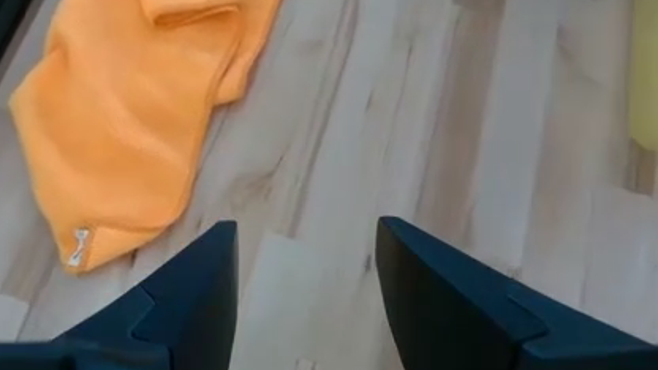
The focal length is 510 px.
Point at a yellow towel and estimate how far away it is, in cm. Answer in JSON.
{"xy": [166, 10], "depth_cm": 37.1}
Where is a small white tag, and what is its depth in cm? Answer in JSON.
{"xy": [83, 233], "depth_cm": 33.0}
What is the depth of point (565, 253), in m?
0.354
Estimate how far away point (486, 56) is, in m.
0.399
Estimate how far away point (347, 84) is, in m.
0.387
